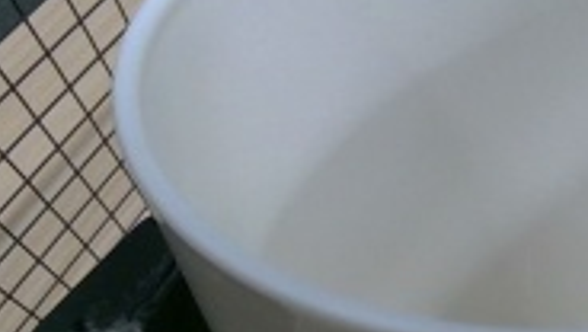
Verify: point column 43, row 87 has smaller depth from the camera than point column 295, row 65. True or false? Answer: False.
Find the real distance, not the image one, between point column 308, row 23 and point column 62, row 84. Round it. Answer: 29 centimeters.
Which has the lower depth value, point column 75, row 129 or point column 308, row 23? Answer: Point column 308, row 23.
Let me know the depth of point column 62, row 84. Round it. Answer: 35 centimeters.
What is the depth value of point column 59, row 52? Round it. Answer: 36 centimeters.
